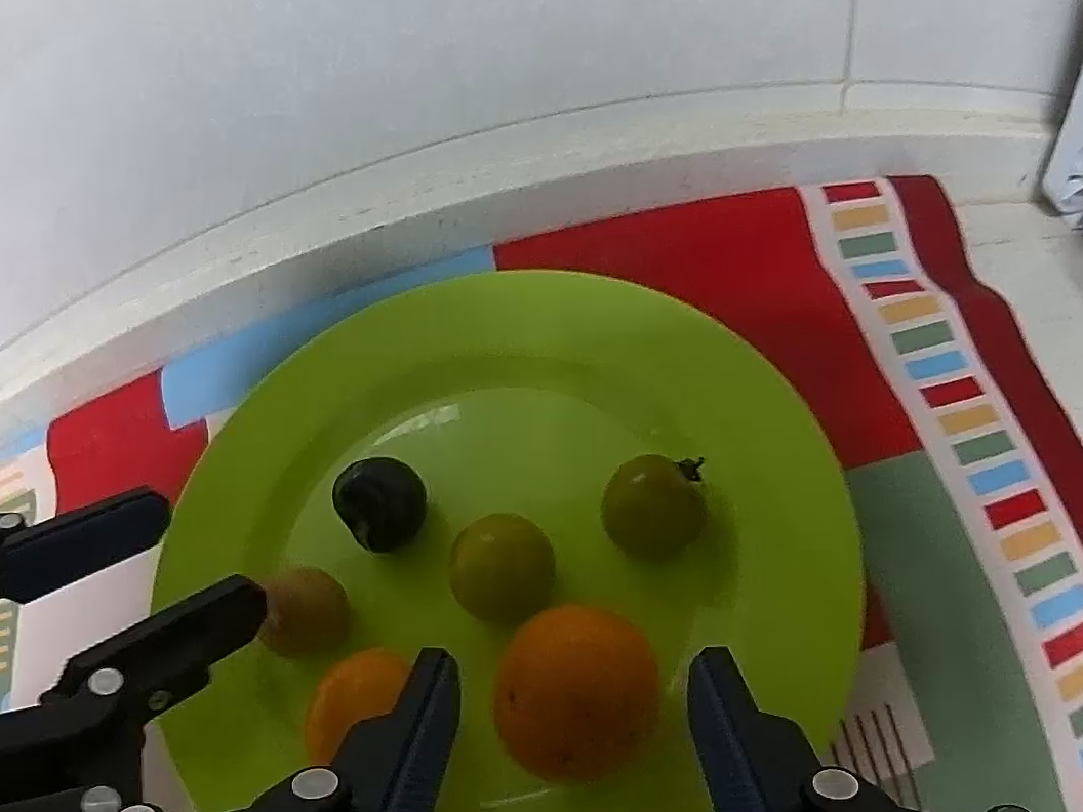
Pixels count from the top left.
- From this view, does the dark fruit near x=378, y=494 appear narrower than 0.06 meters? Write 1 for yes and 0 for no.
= 1
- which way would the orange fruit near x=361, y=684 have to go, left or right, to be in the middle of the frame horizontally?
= right
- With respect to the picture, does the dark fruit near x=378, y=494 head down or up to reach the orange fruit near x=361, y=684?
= down
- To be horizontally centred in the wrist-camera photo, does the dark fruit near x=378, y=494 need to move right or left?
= right
